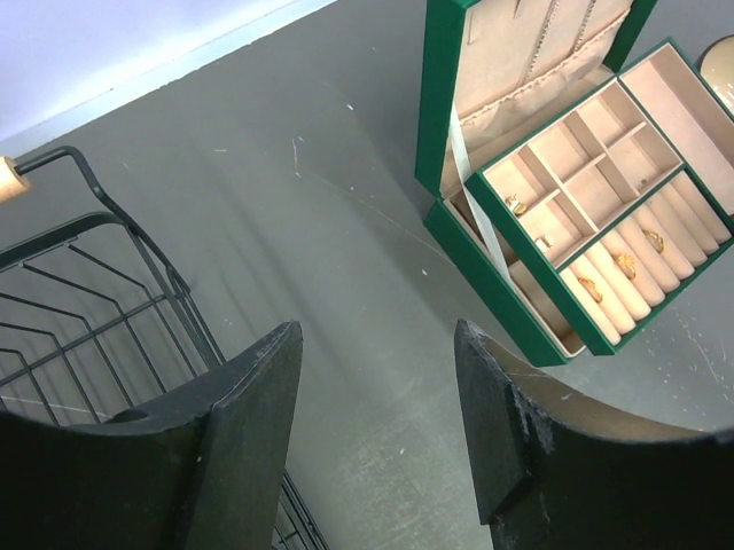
Prompt: Left of the end effector or right of it, where's the box at (577, 171)? Tell me briefly.
Response: Right, judging by the image.

Prompt: How far forward along the gripper's axis does the box at (577, 171) sit relative to the gripper's fingertips? Tell me briefly.
Response: Around 199 mm to go.

